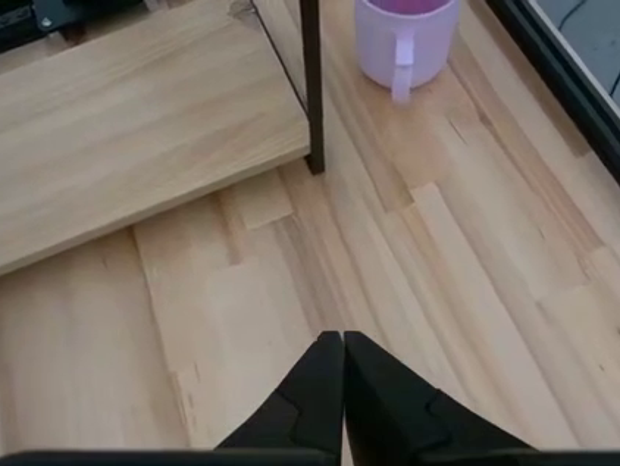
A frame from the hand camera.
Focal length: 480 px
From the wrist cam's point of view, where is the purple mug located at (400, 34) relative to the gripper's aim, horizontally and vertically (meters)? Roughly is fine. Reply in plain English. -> In the wrist camera view, aligning the jaws with the purple mug located at (400, 34) takes a move of 0.06 meters to the right and 0.10 meters up.
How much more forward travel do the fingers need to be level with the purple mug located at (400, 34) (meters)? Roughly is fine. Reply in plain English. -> The approach depth from the fingertips to the purple mug located at (400, 34) is about 0.30 meters.
